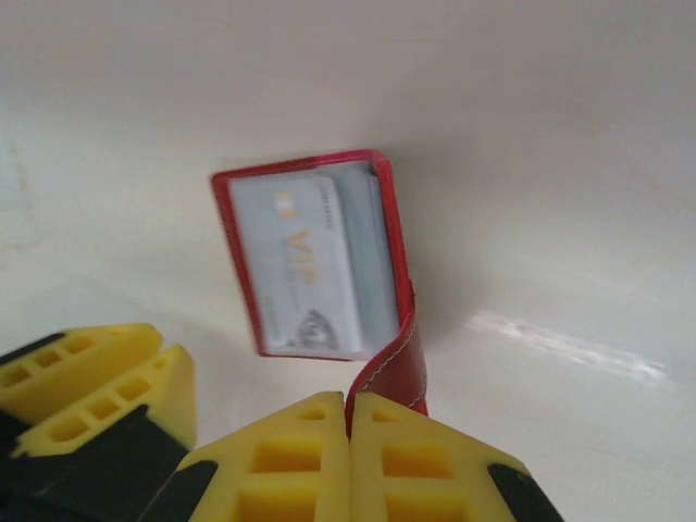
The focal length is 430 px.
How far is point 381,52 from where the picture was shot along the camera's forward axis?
0.17m

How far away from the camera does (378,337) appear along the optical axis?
0.672 feet

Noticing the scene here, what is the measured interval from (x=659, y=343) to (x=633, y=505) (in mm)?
81

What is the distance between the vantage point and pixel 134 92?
0.753ft

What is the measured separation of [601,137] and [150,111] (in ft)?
0.70

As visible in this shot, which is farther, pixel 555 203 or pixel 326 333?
pixel 326 333

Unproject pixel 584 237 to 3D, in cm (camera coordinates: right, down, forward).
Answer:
(9.0, -0.9, 16.0)

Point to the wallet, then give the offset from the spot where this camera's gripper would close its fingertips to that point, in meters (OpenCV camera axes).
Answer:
(398, 261), offset (0.022, -0.033, 0.097)

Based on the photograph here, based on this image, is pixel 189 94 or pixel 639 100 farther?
pixel 189 94

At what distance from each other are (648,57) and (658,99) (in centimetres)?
1.4

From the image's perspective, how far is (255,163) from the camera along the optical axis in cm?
21.2

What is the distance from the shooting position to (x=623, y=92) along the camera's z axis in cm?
14.1

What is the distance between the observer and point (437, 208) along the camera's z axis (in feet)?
0.59

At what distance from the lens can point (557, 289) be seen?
17.0 centimetres

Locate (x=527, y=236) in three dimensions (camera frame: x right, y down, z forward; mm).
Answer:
(72, -10, 169)

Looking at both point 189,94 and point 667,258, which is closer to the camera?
point 667,258

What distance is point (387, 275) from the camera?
0.19m

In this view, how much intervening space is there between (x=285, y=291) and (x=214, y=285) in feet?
0.18
